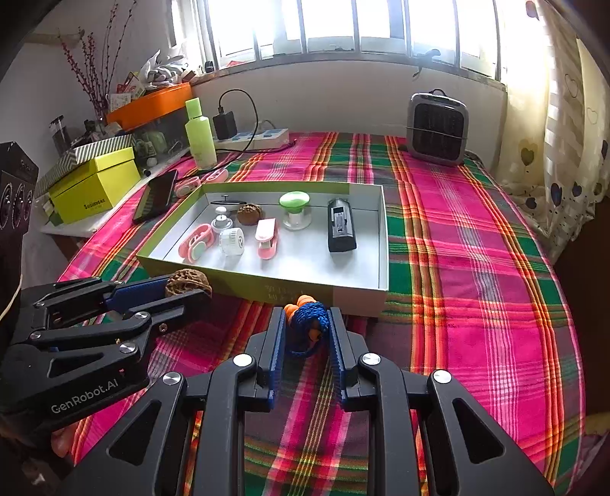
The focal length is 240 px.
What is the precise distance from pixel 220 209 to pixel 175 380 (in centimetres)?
21.1

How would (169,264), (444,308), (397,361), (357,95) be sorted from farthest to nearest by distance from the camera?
(357,95), (169,264), (444,308), (397,361)

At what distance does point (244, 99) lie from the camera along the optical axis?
0.57 metres

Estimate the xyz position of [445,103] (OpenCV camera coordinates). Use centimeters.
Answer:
(24.4, -26.0, 28.3)

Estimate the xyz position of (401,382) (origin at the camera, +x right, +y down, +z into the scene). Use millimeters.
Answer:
(32, 41, 64)

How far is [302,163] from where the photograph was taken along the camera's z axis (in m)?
0.39

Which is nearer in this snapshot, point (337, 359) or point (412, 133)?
point (337, 359)

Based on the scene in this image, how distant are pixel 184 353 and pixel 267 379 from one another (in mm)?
129

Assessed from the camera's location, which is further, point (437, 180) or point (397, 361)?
point (437, 180)

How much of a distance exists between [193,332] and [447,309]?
21.5 centimetres

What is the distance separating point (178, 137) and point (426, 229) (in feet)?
2.29

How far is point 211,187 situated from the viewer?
0.966ft

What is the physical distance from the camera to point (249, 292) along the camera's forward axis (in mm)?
185

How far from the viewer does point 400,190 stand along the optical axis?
0.979 ft

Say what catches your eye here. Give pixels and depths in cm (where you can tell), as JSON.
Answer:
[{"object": "plaid tablecloth", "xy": [477, 267], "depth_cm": 18.8}, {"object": "yellow box", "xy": [95, 183]}]

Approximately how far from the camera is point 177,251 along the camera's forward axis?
0.25 m

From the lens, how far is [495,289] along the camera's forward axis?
16.9cm

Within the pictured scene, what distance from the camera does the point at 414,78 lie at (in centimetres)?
41.9
